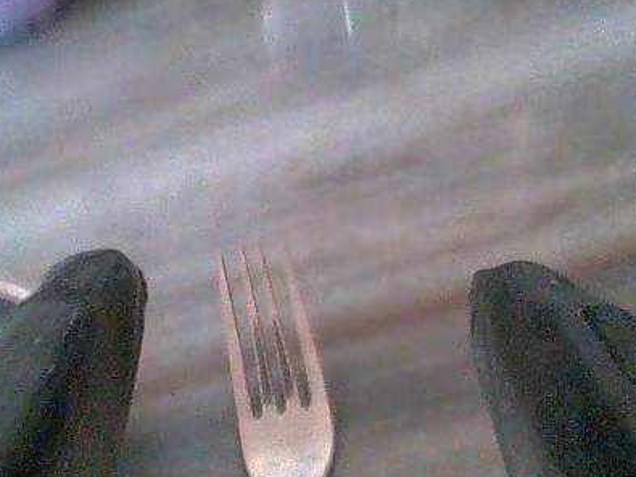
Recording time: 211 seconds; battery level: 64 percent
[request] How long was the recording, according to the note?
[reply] The recording time was 211 seconds.
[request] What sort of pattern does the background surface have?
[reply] Blurry light and dark streaks
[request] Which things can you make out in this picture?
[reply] A fork, two dark gripper fingers, a streaky surface
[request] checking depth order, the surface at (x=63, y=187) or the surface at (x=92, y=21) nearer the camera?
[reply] the surface at (x=63, y=187)
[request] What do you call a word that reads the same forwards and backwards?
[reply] A palindrome
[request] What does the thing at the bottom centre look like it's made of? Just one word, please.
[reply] Metal
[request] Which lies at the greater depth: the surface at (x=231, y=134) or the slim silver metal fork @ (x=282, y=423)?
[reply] the surface at (x=231, y=134)
